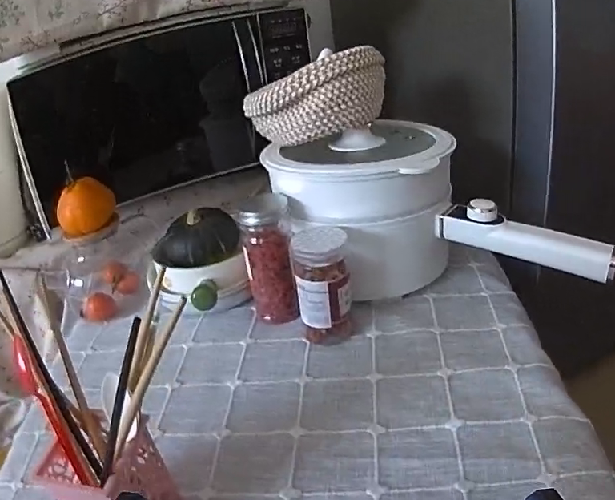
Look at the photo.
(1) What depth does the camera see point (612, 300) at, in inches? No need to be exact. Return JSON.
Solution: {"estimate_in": 30}
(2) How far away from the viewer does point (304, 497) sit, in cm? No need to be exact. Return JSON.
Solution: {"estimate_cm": 36}
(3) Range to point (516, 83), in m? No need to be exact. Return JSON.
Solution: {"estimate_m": 0.59}
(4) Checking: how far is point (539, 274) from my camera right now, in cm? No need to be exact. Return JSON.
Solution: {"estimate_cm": 65}
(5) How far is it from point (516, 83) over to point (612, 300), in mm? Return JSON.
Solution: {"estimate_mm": 448}
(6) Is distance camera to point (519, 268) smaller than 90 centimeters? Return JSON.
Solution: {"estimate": true}
